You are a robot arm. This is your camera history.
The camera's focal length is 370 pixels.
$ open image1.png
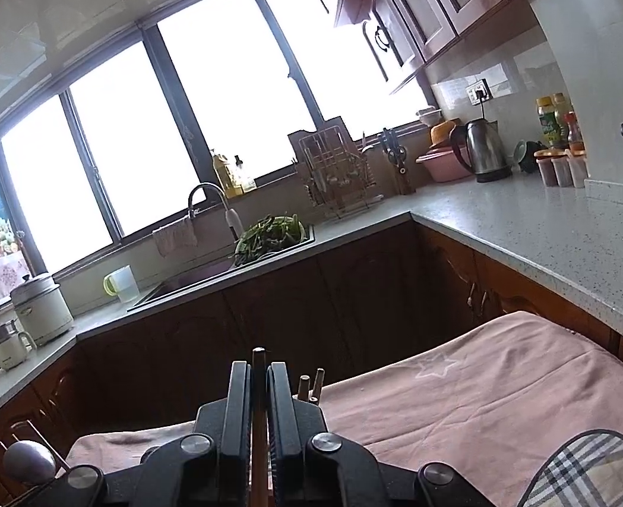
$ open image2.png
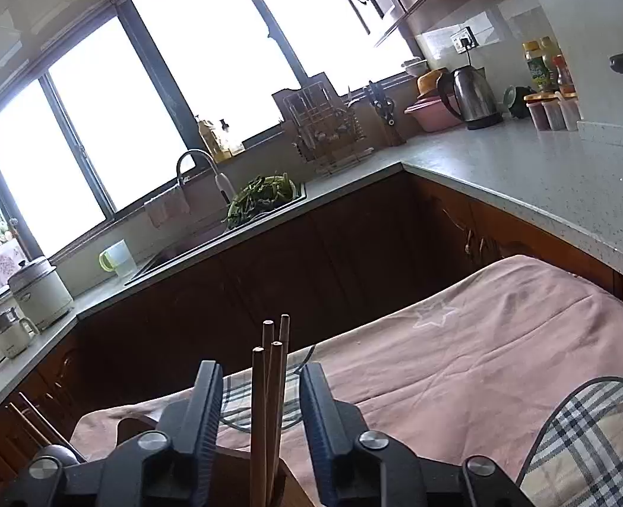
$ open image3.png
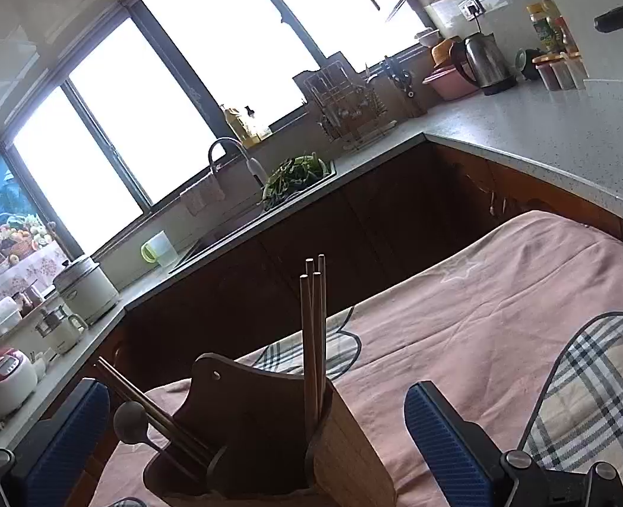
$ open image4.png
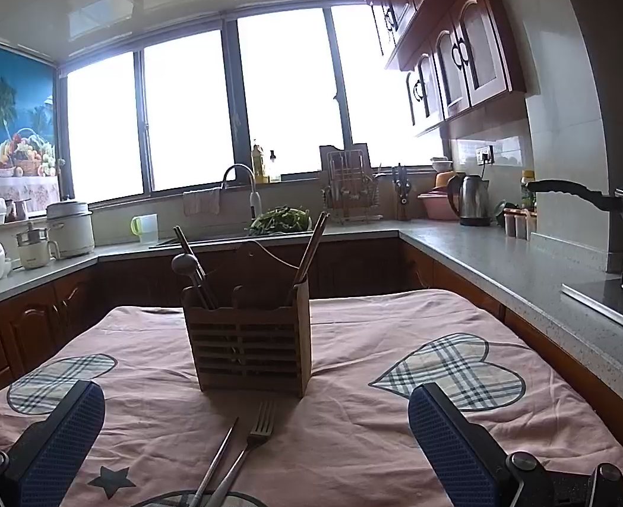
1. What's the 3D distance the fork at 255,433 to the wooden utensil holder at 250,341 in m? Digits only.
0.11
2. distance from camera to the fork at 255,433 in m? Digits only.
0.34
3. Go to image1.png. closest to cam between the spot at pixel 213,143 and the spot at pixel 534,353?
spot at pixel 534,353
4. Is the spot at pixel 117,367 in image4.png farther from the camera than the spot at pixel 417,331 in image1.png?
no
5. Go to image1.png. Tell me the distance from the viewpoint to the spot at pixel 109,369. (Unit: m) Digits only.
1.31
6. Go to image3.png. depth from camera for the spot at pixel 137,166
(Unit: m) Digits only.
1.99
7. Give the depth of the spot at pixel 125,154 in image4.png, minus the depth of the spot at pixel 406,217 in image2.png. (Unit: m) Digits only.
1.01
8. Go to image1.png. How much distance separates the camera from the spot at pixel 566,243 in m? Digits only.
0.51
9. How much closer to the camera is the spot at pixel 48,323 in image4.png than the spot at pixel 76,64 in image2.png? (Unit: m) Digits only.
0.48
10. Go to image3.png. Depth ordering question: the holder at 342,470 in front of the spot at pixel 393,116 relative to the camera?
yes
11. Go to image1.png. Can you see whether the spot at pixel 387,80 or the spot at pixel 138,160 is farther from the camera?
spot at pixel 138,160
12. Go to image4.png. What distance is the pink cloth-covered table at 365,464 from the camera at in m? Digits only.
0.29
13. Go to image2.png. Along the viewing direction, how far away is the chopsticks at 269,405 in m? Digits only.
0.13
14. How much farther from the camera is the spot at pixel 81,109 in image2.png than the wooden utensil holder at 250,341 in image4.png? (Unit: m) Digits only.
1.31
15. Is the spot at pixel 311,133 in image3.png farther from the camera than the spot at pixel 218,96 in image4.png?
no
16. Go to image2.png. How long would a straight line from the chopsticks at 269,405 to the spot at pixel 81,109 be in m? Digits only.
2.27
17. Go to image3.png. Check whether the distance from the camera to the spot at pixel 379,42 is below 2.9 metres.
yes
